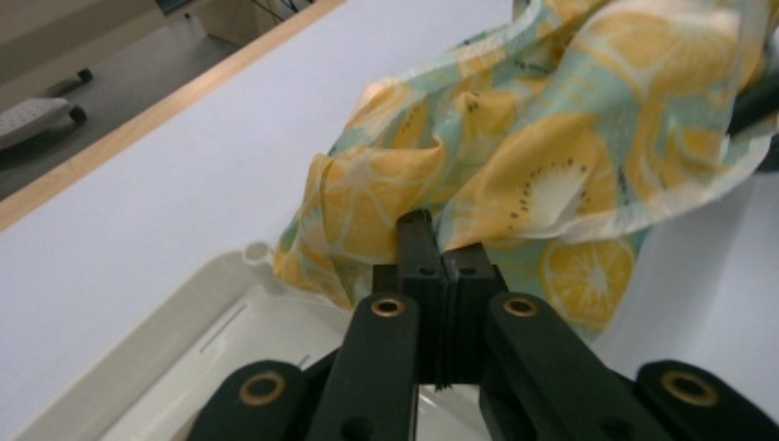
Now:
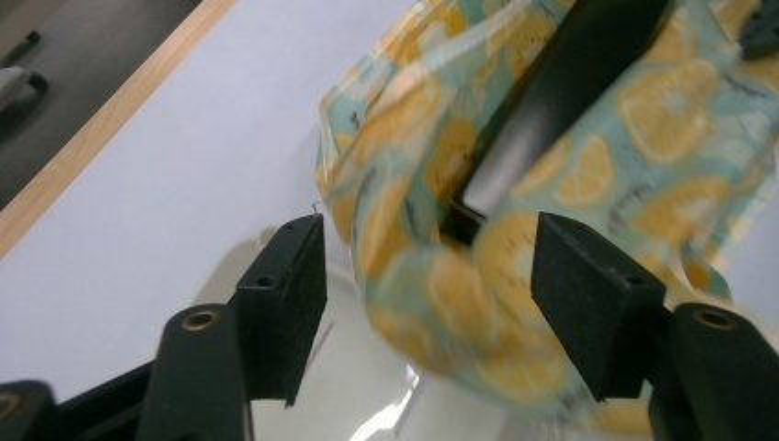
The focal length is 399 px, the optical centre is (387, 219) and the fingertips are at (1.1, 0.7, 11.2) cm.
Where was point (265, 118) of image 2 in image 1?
[279, 144]
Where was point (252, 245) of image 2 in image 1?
[237, 257]
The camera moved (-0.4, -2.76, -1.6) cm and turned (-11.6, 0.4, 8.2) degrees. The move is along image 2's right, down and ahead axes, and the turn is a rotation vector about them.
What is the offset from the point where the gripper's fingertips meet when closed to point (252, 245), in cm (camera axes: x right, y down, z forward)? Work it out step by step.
Match in image 1: (237, 257)
Lens distortion: small
Without the rotation = (237, 257) rotated by (11.6, -0.4, -8.2) degrees = (236, 197)
Shift in y = 197 - 245 = -48 px
Pixels from centre = 197 - 219 = -22 px
Depth = (focal length · move down - pixels from centre · move ahead) / shift = (399 · (-2.76) - (-22) · (-1.6)) / (-48) = (-1101.24 - 35.2) / (-48) = -1136.44 / (-48) = 23.7 cm
Right of the camera = (x - centre x) · depth / focal length = (252 - 387) · 23.7 / 399 = -8.0 cm
Down from the camera = (y - centre y) · depth / focal length = (245 - 219) · 23.7 / 399 = 1.5 cm
From the fingertips = (right, down, depth) - fingertips = (-8.0, 1.5, 23.7) - (1.1, 0.7, 11.2) = (-9.1, 0.8, 12.5) cm
Is that point where the fingertips would close? no
